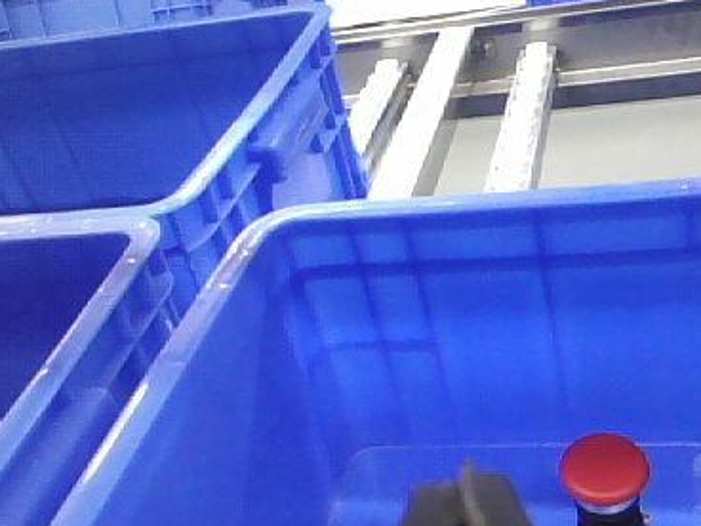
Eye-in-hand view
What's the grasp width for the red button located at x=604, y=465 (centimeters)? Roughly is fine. I'd say 3 cm.
